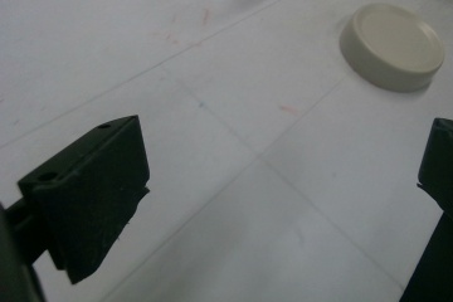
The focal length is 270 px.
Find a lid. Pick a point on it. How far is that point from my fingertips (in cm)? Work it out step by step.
Where the fingertips would meet: at (278, 139), depth ≈ 10.8 cm
Lid: at (393, 45), depth ≈ 21.4 cm
Forward = object depth − fingertip depth = 21.4 − 10.8 = 10.6 cm
Right of the fingertips ≈ 9.5 cm
Down from the fingertips ≈ -7.8 cm
Distance = √(forward² + right² + down²) = √(10.6² + 9.5² + (-7.8)²) = 16.2 cm
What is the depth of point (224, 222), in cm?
14.2
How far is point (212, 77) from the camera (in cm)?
18.6
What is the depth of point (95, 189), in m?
0.06
